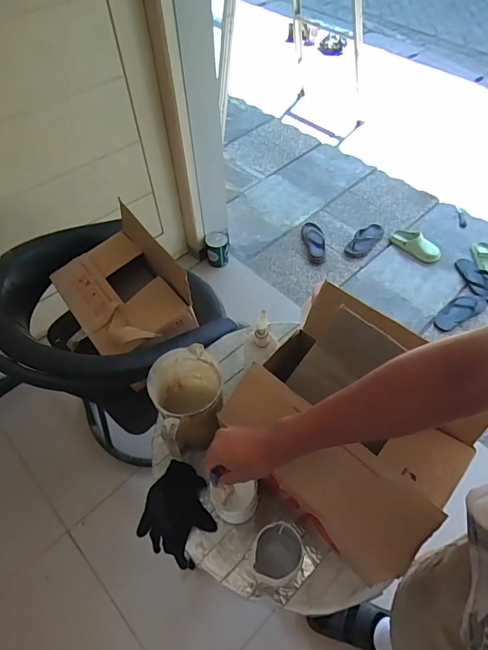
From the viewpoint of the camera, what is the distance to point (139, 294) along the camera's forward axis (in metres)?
1.083

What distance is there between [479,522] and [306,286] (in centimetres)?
158.4

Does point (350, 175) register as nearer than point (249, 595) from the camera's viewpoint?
No

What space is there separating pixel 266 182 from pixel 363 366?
6.696 ft

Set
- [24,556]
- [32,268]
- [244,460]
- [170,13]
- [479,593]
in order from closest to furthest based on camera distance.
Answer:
[479,593] < [244,460] < [32,268] < [170,13] < [24,556]

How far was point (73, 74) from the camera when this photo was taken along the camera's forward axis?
1.197 m

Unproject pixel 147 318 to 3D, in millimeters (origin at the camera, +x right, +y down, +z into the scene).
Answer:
(-250, -16, 1086)

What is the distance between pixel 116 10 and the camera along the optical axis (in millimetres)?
1212

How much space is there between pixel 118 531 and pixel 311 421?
1.088 meters

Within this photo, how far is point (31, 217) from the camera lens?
143.0cm

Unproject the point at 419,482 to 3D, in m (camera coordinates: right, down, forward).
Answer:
(0.279, 0.250, 0.668)

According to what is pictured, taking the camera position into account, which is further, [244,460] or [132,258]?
[132,258]

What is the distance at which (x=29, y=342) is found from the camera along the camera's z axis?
3.011 feet

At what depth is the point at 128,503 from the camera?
1384mm

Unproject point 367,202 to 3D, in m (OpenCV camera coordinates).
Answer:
(0.701, -0.695, 2.368)

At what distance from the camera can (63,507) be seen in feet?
4.942

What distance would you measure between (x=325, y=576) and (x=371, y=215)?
1942 millimetres

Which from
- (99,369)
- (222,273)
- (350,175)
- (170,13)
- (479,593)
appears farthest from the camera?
(350,175)

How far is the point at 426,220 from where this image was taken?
2.276 metres

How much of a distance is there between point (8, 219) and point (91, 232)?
369 millimetres

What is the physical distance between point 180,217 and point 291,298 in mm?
636

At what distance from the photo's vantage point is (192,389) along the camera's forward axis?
2.908 ft

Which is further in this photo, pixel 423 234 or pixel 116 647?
pixel 423 234
